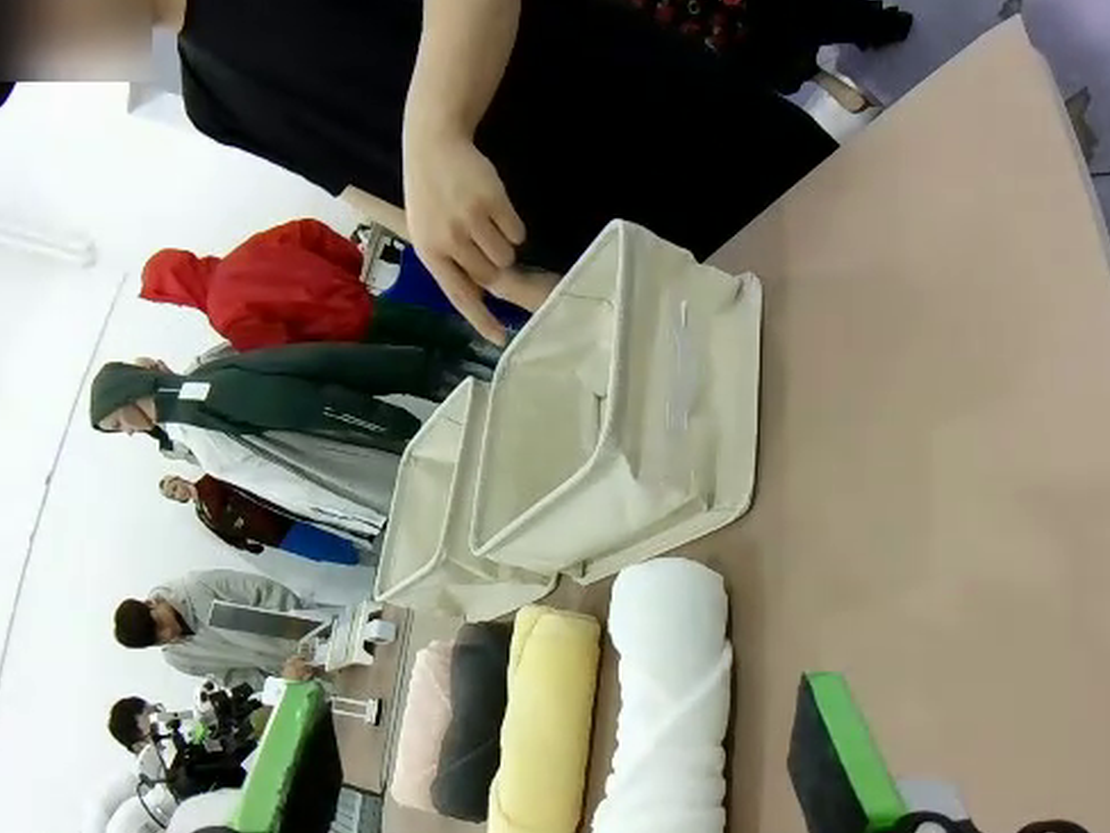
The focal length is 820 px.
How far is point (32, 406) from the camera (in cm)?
482.0
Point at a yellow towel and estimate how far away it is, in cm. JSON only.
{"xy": [535, 806], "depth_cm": 64.8}
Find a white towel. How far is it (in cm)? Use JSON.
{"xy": [660, 813], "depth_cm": 47.9}
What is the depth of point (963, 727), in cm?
37.2
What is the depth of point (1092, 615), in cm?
32.2
